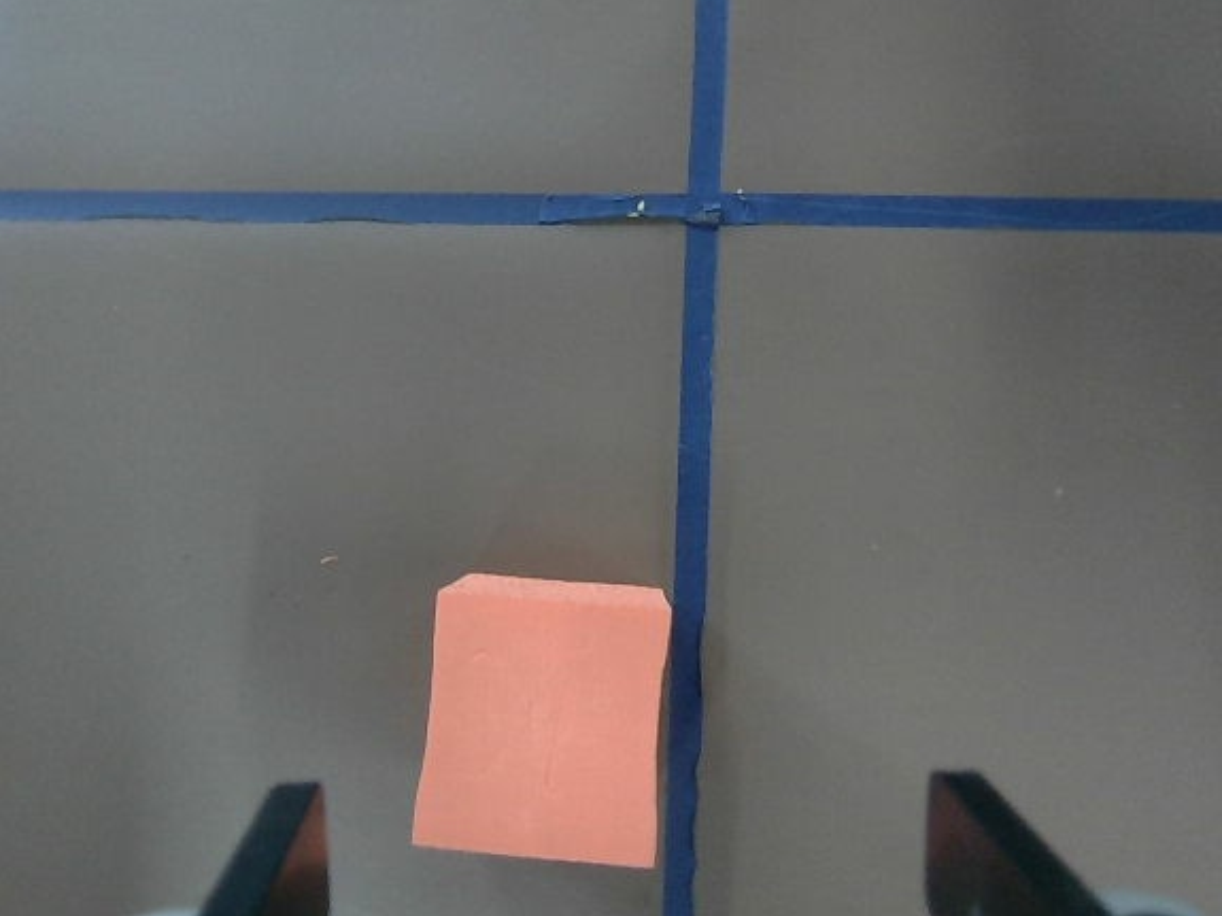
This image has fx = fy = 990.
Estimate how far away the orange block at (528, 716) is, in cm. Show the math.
Real size ~ 5.5 cm
Opposite edges: (430, 708), (656, 728)
Size in pixels = sqrt((656 - 430)**2 + (728 - 708)**2) = 227 px
Distance from the camera = focal length * real size / size in pixels = 990 * 5.5 / 227 = 24.0 cm
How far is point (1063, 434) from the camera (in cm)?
29.2
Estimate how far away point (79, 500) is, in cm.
30.7
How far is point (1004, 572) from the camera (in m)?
0.291
